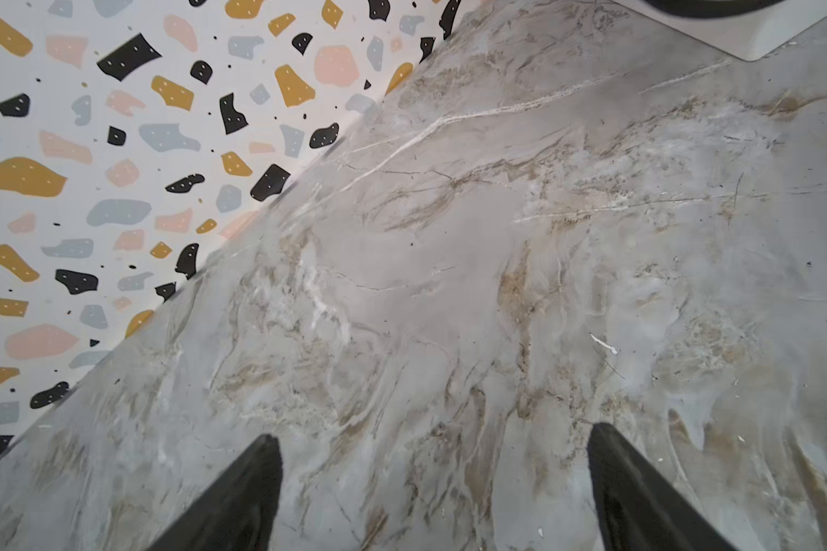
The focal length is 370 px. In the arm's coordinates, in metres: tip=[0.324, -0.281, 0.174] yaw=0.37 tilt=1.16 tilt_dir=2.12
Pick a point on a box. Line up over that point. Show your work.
Box: pixel (740, 35)
Where the gripper would land: (527, 501)
Gap right in the picture ≈ 0.224 m
Gap up in the picture ≈ 0.279 m
Picture right, in the arm's axes = (cos(yaw), sin(yaw)) = (cos(0.37), sin(0.37)) = (0.932, 0.362)
Picture up, in the arm's axes = (-sin(yaw), cos(yaw)) = (-0.362, 0.932)
Move = gap right · picture right + gap up · picture up = 0.224 · (0.932, 0.362) + 0.279 · (-0.362, 0.932) = (0.108, 0.341) m
Goal = tip + move = (0.324, -0.281) + (0.108, 0.341) = (0.432, 0.060) m
Length of the move = √(0.108² + 0.341²) = 0.358 m
Lined up before moving (within 0.02 m)? 0.358 ≥ 0.02, so no
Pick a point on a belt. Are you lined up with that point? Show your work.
Belt: pixel (696, 1)
Where the gripper would land: (527, 501)
Gap right in the picture ≈ 0.209 m
Gap up in the picture ≈ 0.320 m
Picture right, in the arm's axes = (cos(yaw), sin(yaw)) = (cos(0.37), sin(0.37)) = (0.932, 0.362)
Picture up, in the arm's axes = (-sin(yaw), cos(yaw)) = (-0.362, 0.932)
Move = gap right · picture right + gap up · picture up = 0.209 · (0.932, 0.362) + 0.320 · (-0.362, 0.932) = (0.079, 0.374) m
Goal = tip + move = (0.324, -0.281) + (0.079, 0.374) = (0.403, 0.093) m
Length of the move = √(0.079² + 0.374²) = 0.382 m
Lined up (within 0.02 m)? 0.382 ≥ 0.02, so no
